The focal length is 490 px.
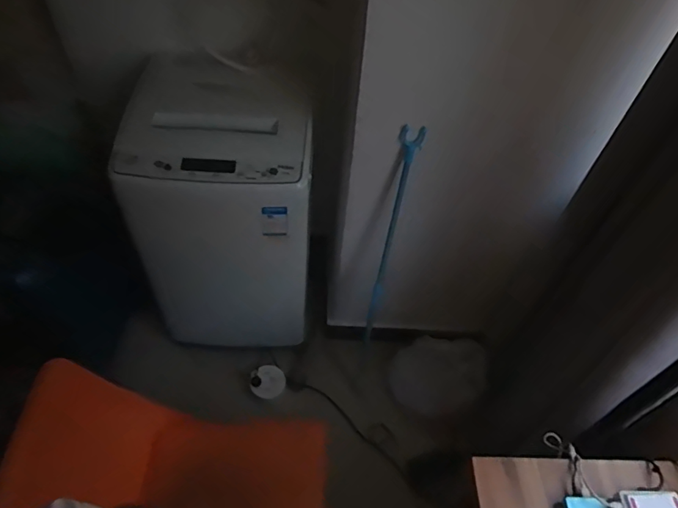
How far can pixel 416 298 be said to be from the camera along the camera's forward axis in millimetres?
1511

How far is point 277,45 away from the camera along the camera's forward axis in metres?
1.478

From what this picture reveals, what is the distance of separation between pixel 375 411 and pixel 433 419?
8.16 inches

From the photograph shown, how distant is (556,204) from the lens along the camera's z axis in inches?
48.17

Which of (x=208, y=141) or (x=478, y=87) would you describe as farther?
(x=208, y=141)

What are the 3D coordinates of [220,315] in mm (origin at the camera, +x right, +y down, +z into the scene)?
(-382, 197, 1573)

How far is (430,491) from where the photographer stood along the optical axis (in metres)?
1.407

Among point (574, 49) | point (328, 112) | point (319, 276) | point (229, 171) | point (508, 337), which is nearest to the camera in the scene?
point (574, 49)

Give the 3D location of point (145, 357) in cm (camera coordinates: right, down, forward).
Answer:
(-65.5, 35.1, 165.6)

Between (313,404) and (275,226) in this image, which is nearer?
(275,226)

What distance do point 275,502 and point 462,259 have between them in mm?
795

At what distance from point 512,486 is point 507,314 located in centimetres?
60.6

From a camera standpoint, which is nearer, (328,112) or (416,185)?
(416,185)

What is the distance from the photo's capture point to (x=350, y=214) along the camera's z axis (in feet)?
4.570

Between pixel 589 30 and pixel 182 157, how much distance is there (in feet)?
3.119

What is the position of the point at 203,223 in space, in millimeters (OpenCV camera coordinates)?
(-347, -79, 1253)

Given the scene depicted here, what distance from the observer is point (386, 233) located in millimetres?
1396

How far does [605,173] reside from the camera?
3.518 feet

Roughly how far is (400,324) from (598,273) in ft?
2.193

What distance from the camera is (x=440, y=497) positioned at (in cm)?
137.2

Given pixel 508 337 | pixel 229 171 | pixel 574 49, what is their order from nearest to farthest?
1. pixel 574 49
2. pixel 229 171
3. pixel 508 337

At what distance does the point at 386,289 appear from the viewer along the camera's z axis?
5.031 feet

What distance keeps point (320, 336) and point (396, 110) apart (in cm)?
101.0
